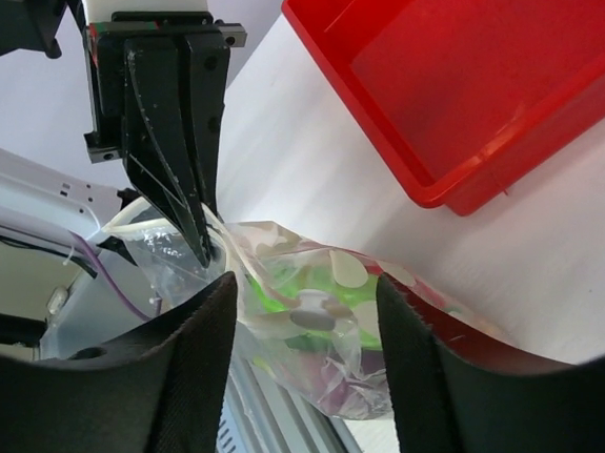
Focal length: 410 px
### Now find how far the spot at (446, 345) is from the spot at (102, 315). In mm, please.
803 mm

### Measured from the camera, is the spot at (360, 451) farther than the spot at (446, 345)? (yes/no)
Yes

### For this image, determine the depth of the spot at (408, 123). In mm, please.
448 mm

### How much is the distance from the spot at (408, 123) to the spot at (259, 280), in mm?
304 mm

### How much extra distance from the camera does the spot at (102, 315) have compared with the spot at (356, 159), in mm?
276 mm

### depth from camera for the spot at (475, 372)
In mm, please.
60 mm

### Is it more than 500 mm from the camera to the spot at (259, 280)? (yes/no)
No

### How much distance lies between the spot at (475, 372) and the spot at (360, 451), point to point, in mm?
343 mm

